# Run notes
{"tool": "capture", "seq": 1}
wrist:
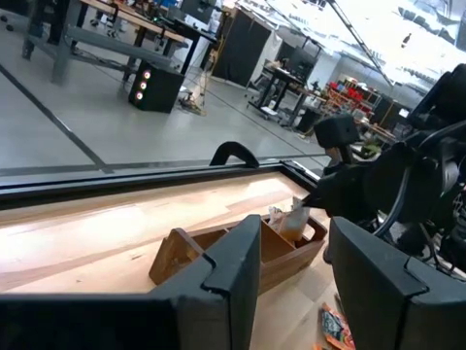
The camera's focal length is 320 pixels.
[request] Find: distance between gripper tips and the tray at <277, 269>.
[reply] Measured at the fingertips, my distance to the tray at <277, 269> is 300 millimeters.
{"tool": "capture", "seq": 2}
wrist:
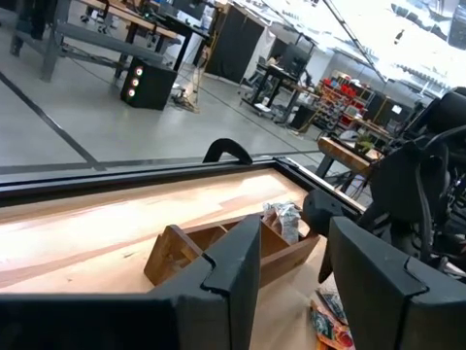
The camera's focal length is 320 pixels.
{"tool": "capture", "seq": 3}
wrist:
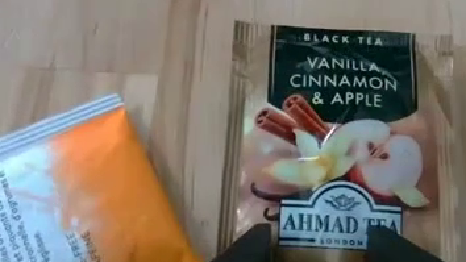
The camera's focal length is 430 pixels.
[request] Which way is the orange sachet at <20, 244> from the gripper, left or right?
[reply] Measured against the claw, the orange sachet at <20, 244> lies left.
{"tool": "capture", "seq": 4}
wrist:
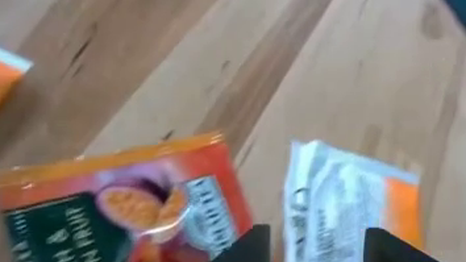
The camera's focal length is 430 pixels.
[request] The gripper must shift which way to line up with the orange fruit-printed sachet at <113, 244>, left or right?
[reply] Relative to the gripper, the orange fruit-printed sachet at <113, 244> is on the left.
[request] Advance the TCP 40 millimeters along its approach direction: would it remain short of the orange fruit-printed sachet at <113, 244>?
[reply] no
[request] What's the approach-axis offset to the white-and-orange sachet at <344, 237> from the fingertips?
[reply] To be level with the white-and-orange sachet at <344, 237>, the gripper must still advance 66 millimeters.
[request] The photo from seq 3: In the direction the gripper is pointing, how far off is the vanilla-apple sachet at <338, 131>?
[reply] For the fingertips to be even with the vanilla-apple sachet at <338, 131>, the arm must advance 19 millimeters.
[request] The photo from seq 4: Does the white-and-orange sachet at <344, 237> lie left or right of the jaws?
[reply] The lateral correction needed for the white-and-orange sachet at <344, 237> is to the right.
